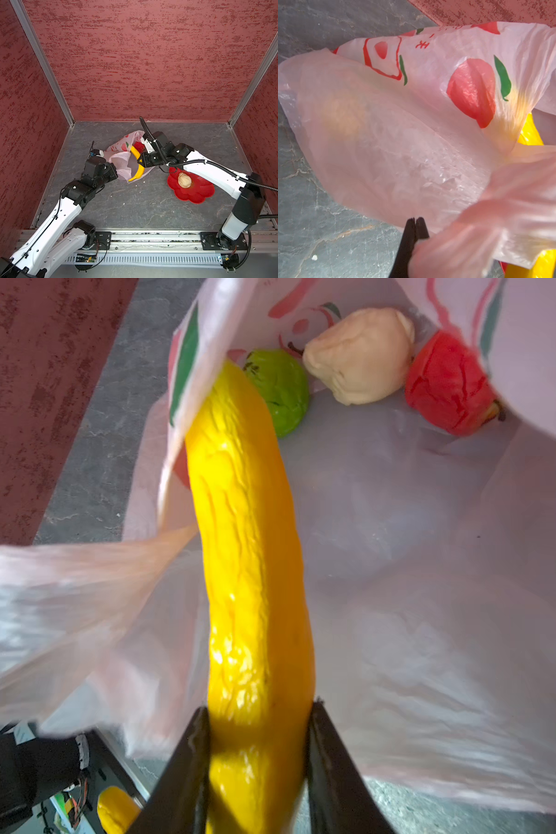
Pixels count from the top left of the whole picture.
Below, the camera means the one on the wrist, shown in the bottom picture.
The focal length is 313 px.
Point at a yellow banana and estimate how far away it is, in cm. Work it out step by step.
Position in the image: (247, 547)
Edges: (208, 599), (304, 594)
Apparent size = √((304 − 208)² + (599 − 594)²) = 96 px
True size ≈ 2.6 cm
Depth = focal length × true size ÷ apparent size = 313 × 2.6 ÷ 96 = 8.5 cm
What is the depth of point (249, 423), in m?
0.086
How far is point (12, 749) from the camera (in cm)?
30.5
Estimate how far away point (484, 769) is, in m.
0.220
